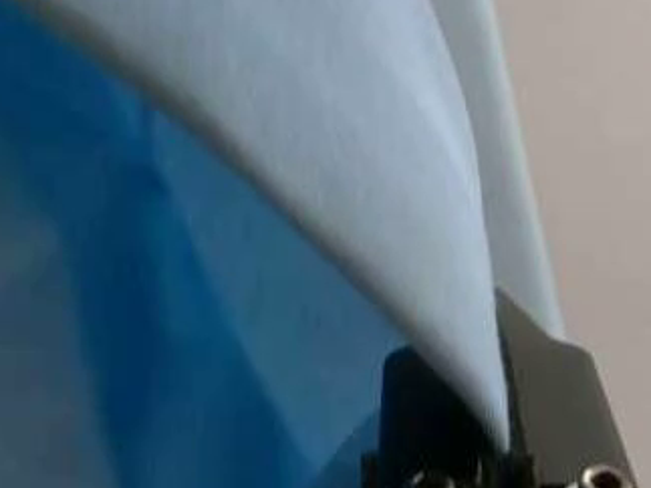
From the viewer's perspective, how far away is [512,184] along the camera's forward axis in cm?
77.6

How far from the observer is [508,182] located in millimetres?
779

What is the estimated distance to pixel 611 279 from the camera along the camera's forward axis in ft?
2.781

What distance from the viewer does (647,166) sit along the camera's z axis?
918 millimetres

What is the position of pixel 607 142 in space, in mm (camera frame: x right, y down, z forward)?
(423, -116, 952)

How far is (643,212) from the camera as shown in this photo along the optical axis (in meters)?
0.884

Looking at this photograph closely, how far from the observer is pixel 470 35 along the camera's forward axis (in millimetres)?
899

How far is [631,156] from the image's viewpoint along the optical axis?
931mm

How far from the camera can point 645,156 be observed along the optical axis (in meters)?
0.926

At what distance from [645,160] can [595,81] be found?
13.7 cm

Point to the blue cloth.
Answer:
(75, 257)

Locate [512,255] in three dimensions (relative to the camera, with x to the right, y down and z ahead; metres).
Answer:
(0.214, 0.009, 0.730)
